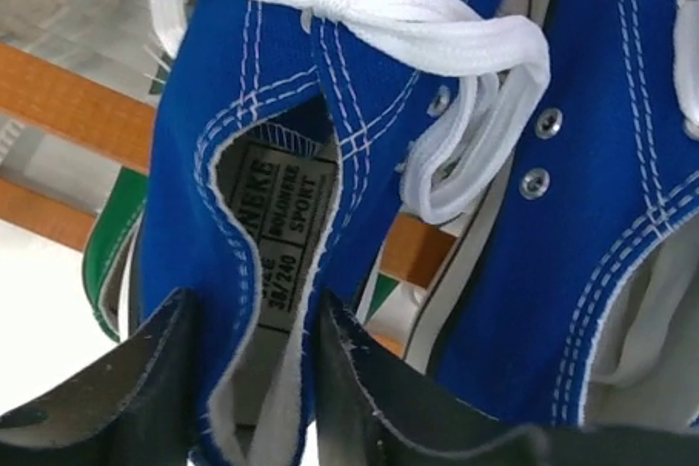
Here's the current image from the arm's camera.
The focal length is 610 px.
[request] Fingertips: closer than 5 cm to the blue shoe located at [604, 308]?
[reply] No.
